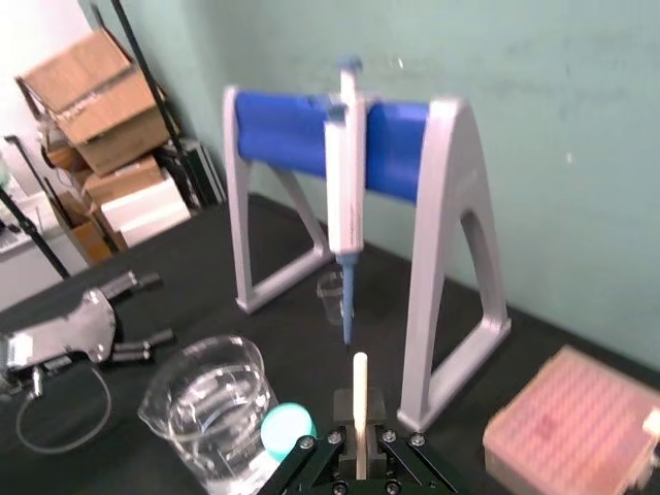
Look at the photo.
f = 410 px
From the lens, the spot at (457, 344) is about 0.45 m away.
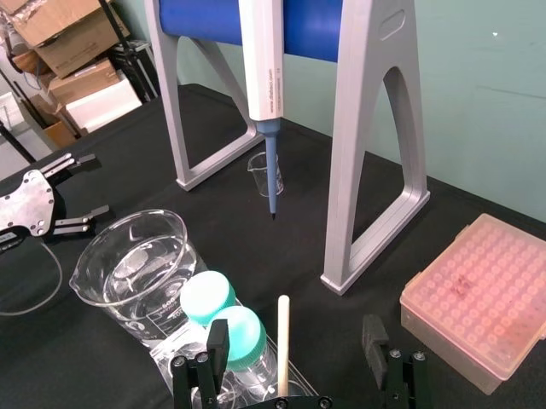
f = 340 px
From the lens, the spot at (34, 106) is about 2.07 m away.
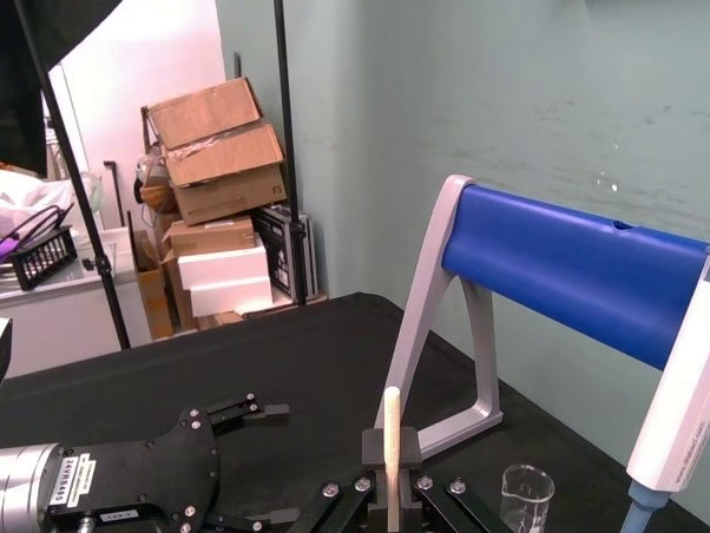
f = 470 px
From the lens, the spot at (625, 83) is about 0.63 m away.
